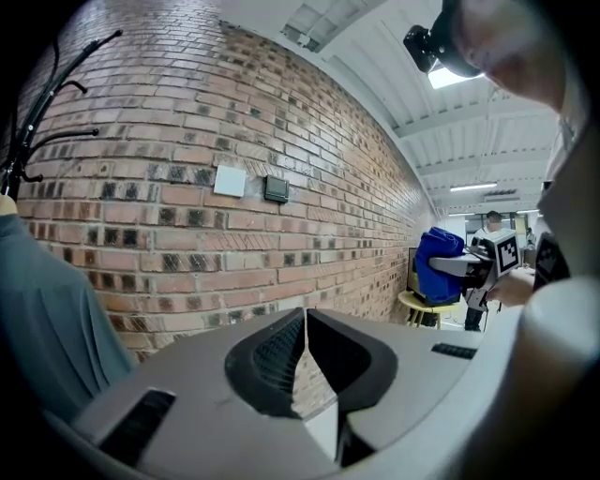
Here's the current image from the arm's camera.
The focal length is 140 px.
**Give the depth of the spot at pixel [355, 258] relative to the camera. No need to be exact.**
77 centimetres

**Is the spot at pixel [409, 266] more than 300 centimetres from where the picture was taken?**
No

**So how far away from us is the spot at pixel [387, 272] in this picture? No need to be exact.**
107 centimetres

**Report the depth value at the spot at pixel [202, 134]. No need to be exact.**
33 centimetres

**Depth reading at the spot at pixel [391, 308]? No need to be exact.**
120 centimetres

